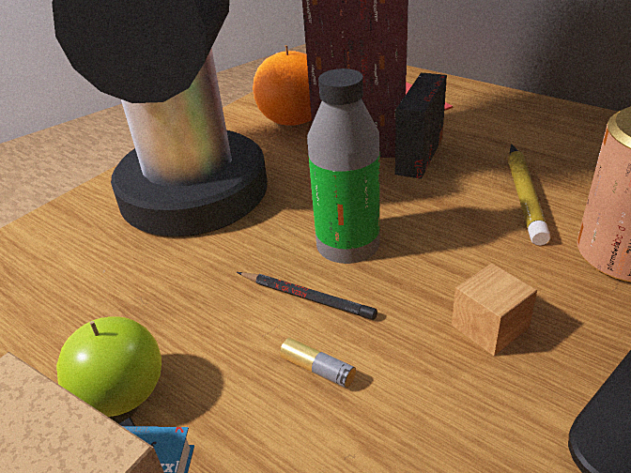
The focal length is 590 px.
distance from camera to the marker at x=528, y=198 (inches) = 19.4
the battery at x=317, y=362 z distance from camera (inches) = 14.7
further back: the surface at x=622, y=221 or the surface at x=499, y=205 = surface at x=499, y=205
distance from camera to the surface at x=464, y=354 (inches) = 15.2
distance from camera to the block at x=493, y=308 (inches) = 14.4
the surface at x=273, y=165 z-depth (inches) = 23.3
